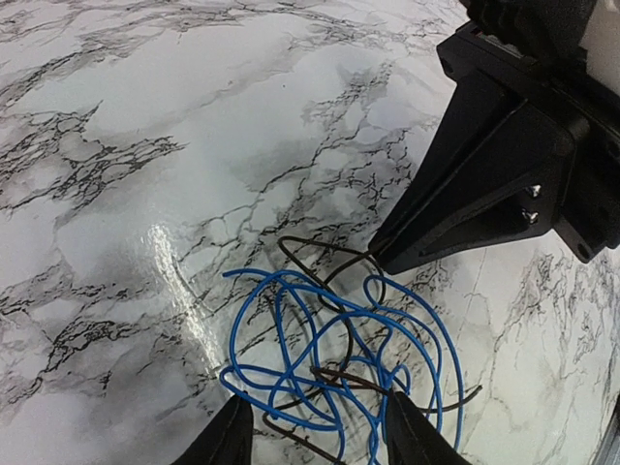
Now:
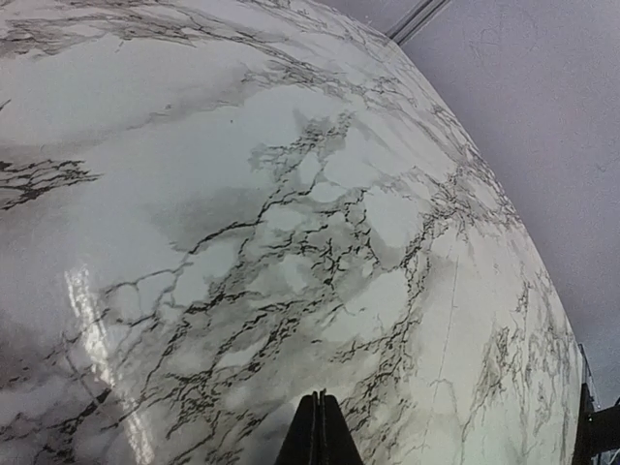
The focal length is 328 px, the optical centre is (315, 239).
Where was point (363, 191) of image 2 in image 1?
[404, 131]
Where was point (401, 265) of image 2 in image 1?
hidden
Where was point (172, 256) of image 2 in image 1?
[248, 195]
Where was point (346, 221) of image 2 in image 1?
[388, 158]
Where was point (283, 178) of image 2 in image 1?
[331, 128]
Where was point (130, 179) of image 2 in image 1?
[210, 144]
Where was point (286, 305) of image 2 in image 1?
[337, 226]
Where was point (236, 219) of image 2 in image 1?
[295, 164]
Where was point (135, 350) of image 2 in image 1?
[225, 263]
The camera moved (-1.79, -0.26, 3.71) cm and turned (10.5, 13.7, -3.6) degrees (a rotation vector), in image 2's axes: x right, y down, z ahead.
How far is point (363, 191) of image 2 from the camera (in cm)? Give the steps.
In image 1: (404, 131)
Lens distortion: too large to triangulate
Depth ≈ 19.9 cm
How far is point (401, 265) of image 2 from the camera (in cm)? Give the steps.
In image 1: hidden, so can't triangulate
Depth ≈ 18.6 cm
